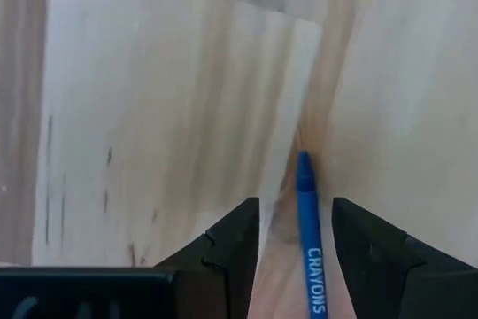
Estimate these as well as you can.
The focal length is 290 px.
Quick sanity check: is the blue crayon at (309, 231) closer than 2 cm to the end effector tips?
Yes

